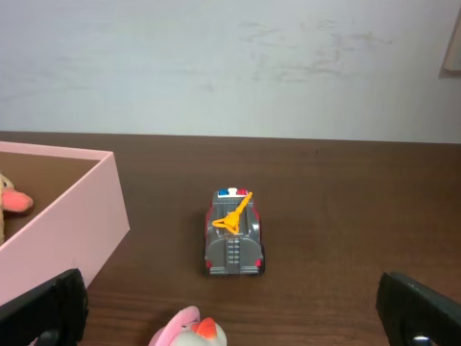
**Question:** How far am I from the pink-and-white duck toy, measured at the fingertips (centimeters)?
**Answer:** Roughly 15.4 cm.

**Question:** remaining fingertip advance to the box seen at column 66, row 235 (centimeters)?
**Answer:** Roughly 14.1 cm.

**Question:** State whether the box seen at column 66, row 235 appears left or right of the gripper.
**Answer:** Left.

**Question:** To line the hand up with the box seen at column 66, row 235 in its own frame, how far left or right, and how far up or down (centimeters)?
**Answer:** Left: 14.2 cm, then down: 8.5 cm.

